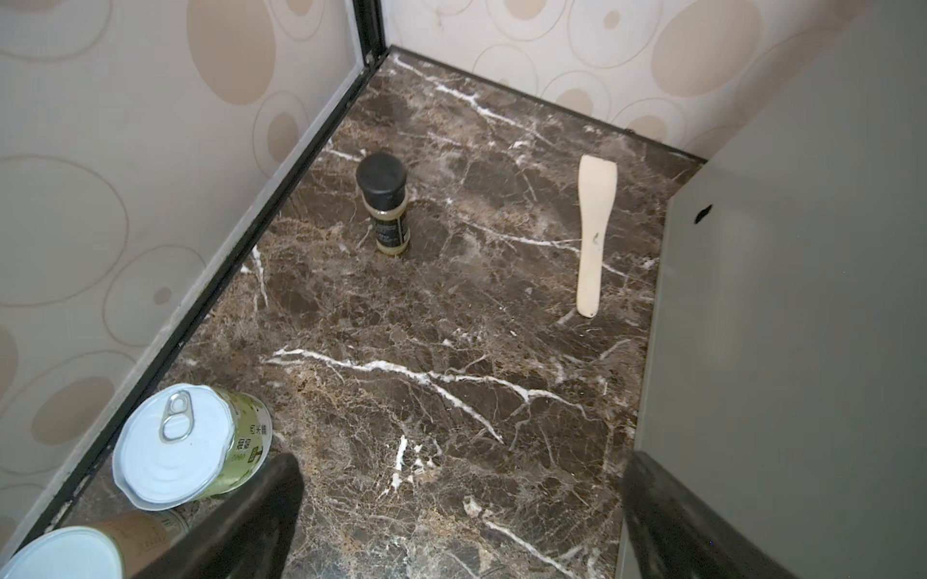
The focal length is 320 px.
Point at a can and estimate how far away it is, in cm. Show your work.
Position in the image: (194, 439)
Endpoints: (174, 385), (205, 496)
Size in the image = √((205 − 174)² + (496 − 385)²) = 115 px
Actual size ≈ 7.7 cm
Depth = focal length × actual size ÷ size in the image = 320 × 7.7 ÷ 115 = 21.4 cm
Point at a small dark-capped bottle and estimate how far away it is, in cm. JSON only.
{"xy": [381, 172], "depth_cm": 26.7}
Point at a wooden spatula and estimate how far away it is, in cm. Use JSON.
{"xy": [596, 170], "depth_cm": 42.4}
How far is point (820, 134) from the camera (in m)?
0.23
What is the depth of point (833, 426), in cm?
16.0
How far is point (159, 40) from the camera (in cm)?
26.1
